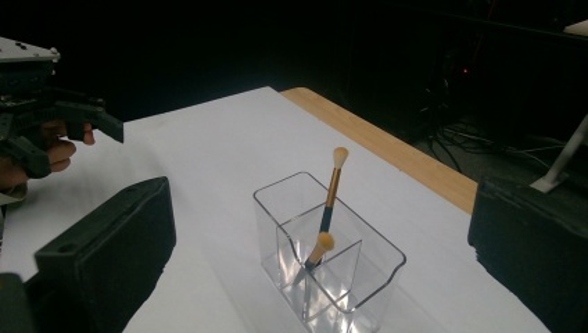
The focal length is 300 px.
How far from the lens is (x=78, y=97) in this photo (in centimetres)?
35.4

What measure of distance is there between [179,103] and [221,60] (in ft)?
0.720

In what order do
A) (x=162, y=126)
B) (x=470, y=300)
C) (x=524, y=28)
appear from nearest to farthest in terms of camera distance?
(x=470, y=300)
(x=162, y=126)
(x=524, y=28)

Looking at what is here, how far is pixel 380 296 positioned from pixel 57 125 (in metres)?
0.421

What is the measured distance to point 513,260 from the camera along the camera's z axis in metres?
0.074

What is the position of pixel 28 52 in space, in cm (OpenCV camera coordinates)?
(-27.8, -12.0, 31.4)

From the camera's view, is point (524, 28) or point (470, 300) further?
point (524, 28)

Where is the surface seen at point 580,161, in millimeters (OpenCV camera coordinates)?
(1529, -25, 1598)

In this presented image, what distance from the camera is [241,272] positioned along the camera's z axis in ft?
1.062

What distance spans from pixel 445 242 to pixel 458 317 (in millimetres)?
92

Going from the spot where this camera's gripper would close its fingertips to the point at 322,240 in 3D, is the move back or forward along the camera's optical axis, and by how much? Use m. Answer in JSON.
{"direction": "forward", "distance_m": 0.068}

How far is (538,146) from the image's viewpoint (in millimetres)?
1686

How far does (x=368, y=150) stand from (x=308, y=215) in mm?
276

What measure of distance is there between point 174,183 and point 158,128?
0.176 meters

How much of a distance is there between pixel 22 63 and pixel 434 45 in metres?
1.527

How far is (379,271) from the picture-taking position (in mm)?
250

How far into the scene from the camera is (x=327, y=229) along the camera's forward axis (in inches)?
10.51

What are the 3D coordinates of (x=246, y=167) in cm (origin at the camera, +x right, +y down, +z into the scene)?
(-7.4, 0.1, 47.2)

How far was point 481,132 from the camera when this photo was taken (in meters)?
1.790

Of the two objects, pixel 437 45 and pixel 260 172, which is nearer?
pixel 260 172

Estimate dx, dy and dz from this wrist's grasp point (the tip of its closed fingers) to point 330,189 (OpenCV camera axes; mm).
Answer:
(24, 14, 152)

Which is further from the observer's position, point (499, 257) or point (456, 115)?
point (456, 115)

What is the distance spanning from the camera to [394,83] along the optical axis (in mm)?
1567

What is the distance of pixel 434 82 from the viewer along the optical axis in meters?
1.703

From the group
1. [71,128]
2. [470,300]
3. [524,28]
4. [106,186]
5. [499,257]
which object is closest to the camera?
[499,257]

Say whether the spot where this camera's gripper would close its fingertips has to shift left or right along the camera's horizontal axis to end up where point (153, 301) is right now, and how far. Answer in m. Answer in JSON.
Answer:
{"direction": "left", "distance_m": 0.147}

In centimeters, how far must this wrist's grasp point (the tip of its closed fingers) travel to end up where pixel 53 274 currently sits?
7.9
